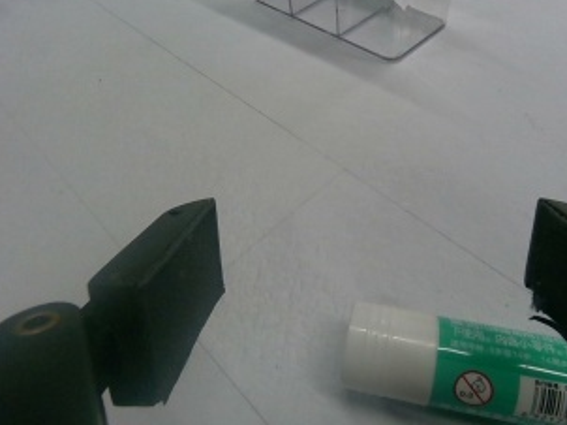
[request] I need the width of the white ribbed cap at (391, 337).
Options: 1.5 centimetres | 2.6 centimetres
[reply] 2.6 centimetres
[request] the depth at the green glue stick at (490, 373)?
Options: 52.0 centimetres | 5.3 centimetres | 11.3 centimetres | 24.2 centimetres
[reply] 11.3 centimetres
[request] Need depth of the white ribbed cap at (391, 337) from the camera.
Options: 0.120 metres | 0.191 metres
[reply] 0.120 metres
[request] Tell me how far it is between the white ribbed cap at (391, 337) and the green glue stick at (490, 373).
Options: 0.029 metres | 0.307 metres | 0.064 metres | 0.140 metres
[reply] 0.029 metres
